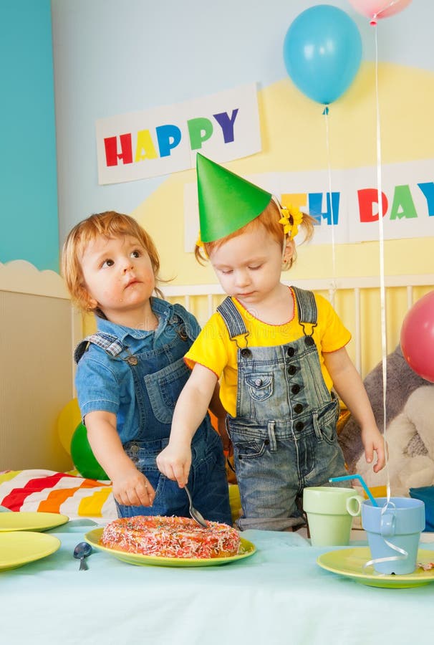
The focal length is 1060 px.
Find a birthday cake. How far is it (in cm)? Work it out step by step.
Position in the image: (170, 537)
Endpoints: (102, 532), (238, 542)
Apparent span = sqrt((238 - 102)^2 + (542 - 532)^2) = 136 px
Actual span: about 17.2 cm
Depth = focal length * actual span / apparent span = 1060 * 17.2 / 136 = 134.1 cm
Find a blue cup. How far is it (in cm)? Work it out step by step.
Position in the image: (394, 532)
Endpoints: (392, 497), (395, 573)
Apparent span = sqrt((395 - 392)^2 + (573 - 497)^2) = 76 px
Actual span: about 9.0 cm
Depth = focal length * actual span / apparent span = 1060 * 9.0 / 76 = 125.5 cm
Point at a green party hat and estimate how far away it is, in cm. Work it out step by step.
Position in the image: (225, 200)
Endpoints: (198, 153), (240, 228)
Apparent span = sqrt((240 - 198)^2 + (228 - 153)^2) = 86 px
Actual span: about 13.6 cm
Depth = focal length * actual span / apparent span = 1060 * 13.6 / 86 = 167.6 cm
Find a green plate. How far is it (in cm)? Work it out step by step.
Position in the image: (167, 561)
Endpoints: (86, 541), (252, 554)
Apparent span = sqrt((252 - 86)^2 + (554 - 541)^2) = 167 px
Actual span: about 20.6 cm
Depth = focal length * actual span / apparent span = 1060 * 20.6 / 167 = 130.8 cm
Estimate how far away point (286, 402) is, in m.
1.819
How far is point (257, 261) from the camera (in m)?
1.780
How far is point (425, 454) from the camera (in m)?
2.457
